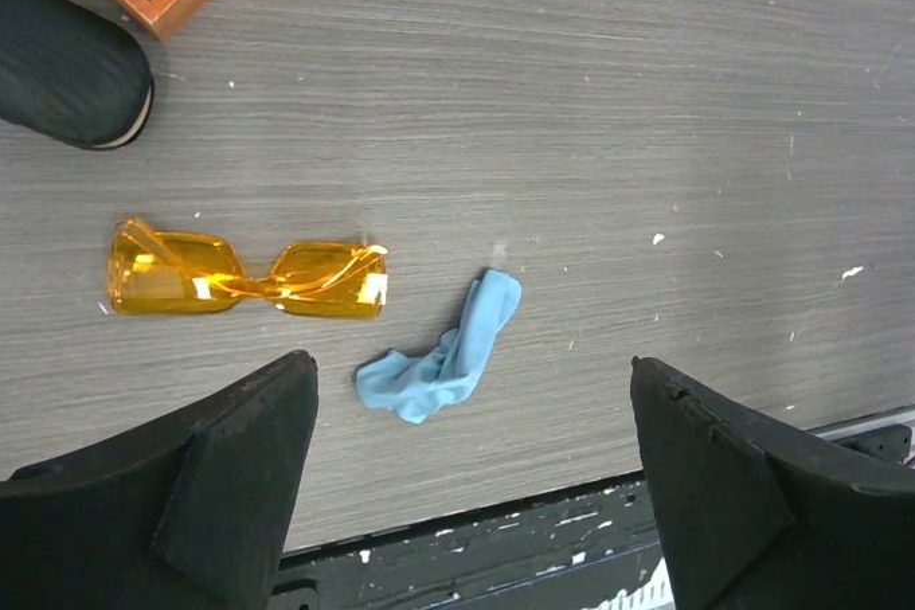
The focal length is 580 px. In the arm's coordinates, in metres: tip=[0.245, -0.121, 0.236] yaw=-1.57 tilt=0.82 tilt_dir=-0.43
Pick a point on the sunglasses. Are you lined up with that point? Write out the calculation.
Sunglasses: at (198, 272)
Where the gripper would land if lowered vertically: (334, 274)
Gap right in the image ~ -0.071 m
Gap up in the image ~ 0.004 m
Image right, in the arm's axes = (cos(yaw), sin(yaw)) = (cos(-1.57), sin(-1.57)) = (0.001, -1.000)
Image up, in the arm's axes = (-sin(yaw), cos(yaw)) = (1.000, 0.001)
Move = gap right * image right + gap up * image up = -0.071 * (0.001, -1.000) + 0.004 * (1.000, 0.001) = (0.004, 0.071) m
New position = tip + move = (0.245, -0.121) + (0.004, 0.071) = (0.249, -0.050) m
Length of the move = sqrt(0.004**2 + 0.071**2) = 0.071 m
Lined up (within 0.02 m)? 0.071 >= 0.02, so no
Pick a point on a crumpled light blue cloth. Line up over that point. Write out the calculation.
Crumpled light blue cloth: at (450, 355)
Where the gripper would land if lowered vertically: (334, 274)
Gap right in the image ~ 0.072 m
Gap up in the image ~ -0.055 m
Image right, in the arm's axes = (cos(yaw), sin(yaw)) = (cos(-1.57), sin(-1.57)) = (0.001, -1.000)
Image up, in the arm's axes = (-sin(yaw), cos(yaw)) = (1.000, 0.001)
Move = gap right * image right + gap up * image up = 0.072 * (0.001, -1.000) + (-0.055) * (1.000, 0.001) = (-0.055, -0.072) m
New position = tip + move = (0.245, -0.121) + (-0.055, -0.072) = (0.190, -0.193) m
Length of the move = sqrt((-0.055)**2 + (-0.072)**2) = 0.091 m
Lined up to begin with (within 0.02 m)? 0.091 >= 0.02, so no
